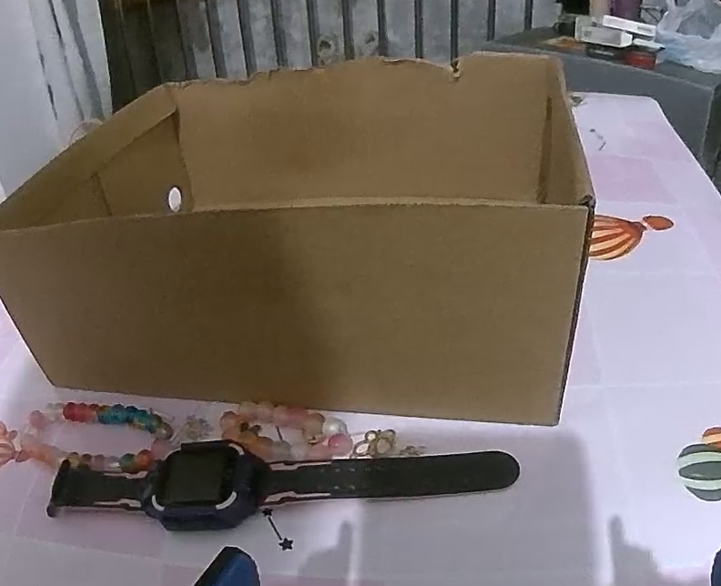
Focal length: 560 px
* **foreground pick, the point at column 268, row 538 vs the pink checked table seen at column 714, row 341:** point at column 268, row 538
* **pixel of the black smartwatch:** column 281, row 482
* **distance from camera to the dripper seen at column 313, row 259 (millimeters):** Dripper not found
* **camera depth of the open cardboard box seen at column 306, row 268 (millimeters):** 229
